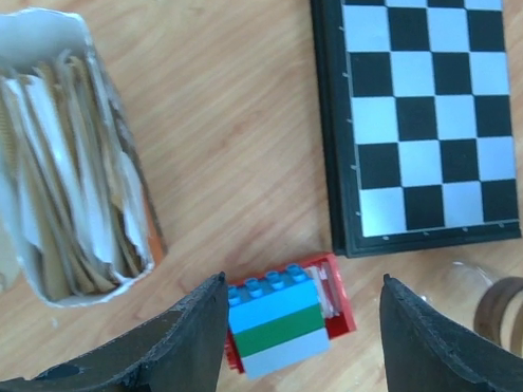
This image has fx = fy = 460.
Along the approach vector, what's the offset from the TCP to the chessboard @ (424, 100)?
[A] 110 mm
[B] 232 mm
B

Should the end effector go left or right so it's aligned with the chessboard?
[A] left
[B] right
B

